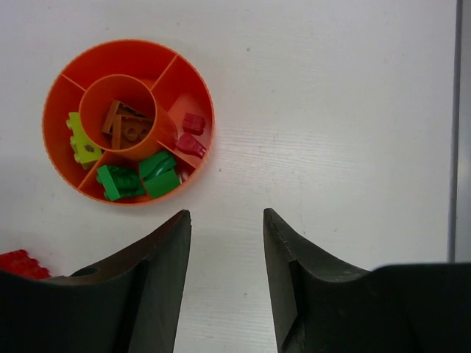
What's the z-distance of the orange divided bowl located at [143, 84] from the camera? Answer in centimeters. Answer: 22.8 centimeters
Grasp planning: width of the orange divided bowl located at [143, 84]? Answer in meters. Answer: 0.157 meters
